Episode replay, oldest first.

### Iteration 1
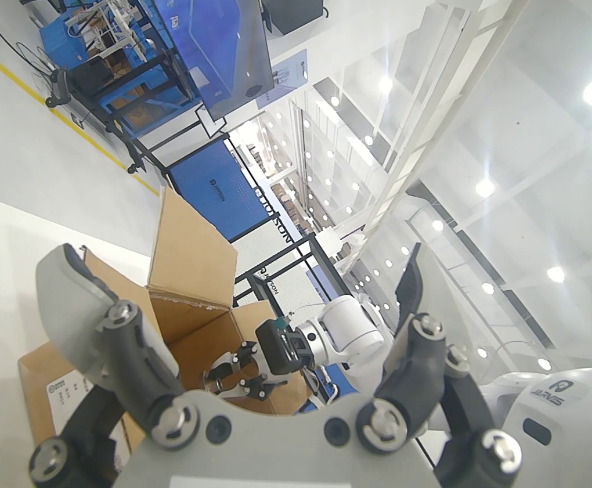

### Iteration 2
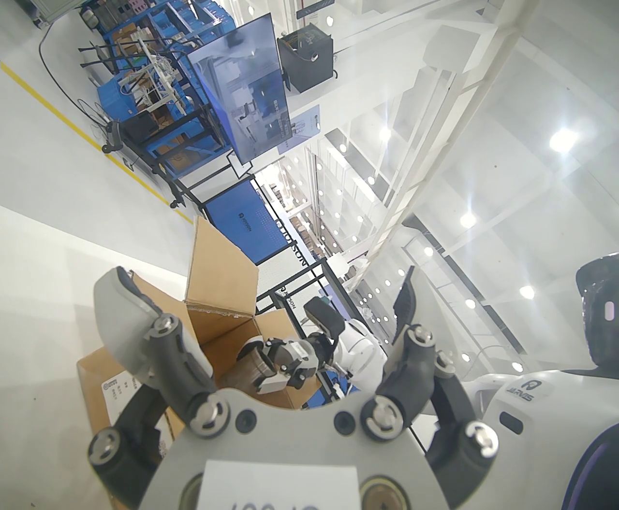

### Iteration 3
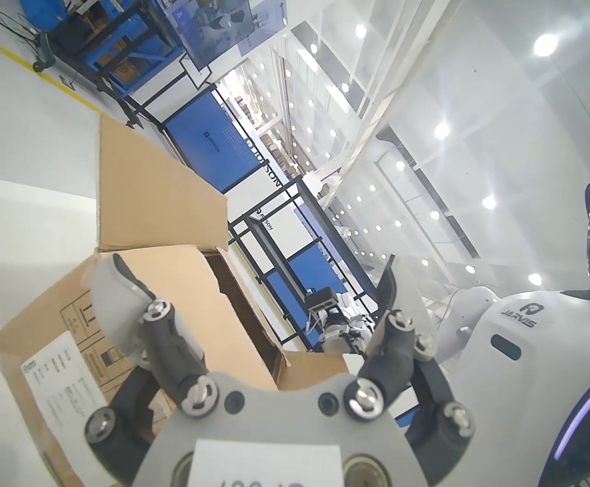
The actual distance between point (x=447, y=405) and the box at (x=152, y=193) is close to 27 centimeters.
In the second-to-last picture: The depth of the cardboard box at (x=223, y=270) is 38 centimeters.
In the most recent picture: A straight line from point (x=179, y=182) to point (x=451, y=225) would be 671 centimeters long.
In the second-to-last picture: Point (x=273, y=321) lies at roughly 60 centimeters from the camera.
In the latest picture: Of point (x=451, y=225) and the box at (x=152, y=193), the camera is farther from point (x=451, y=225).
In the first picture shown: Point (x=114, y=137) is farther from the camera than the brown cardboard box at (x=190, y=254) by 238 centimeters.
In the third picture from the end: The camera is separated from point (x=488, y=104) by 367 centimeters.
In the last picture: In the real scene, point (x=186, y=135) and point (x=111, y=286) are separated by 396 centimeters, point to point.
